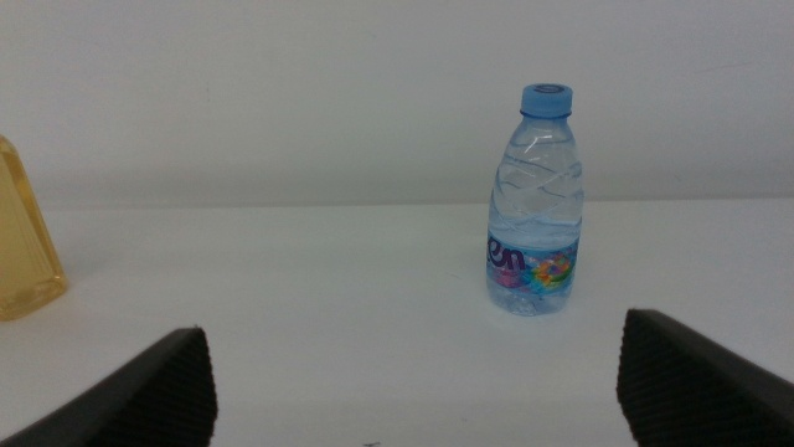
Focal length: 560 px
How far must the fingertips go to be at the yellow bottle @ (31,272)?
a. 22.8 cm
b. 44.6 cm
b. 44.6 cm
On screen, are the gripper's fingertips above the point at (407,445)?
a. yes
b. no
a. yes
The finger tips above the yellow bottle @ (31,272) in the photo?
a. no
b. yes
a. no
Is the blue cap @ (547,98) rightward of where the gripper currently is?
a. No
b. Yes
b. Yes
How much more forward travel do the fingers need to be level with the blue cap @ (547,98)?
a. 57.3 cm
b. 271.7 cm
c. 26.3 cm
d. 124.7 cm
c. 26.3 cm
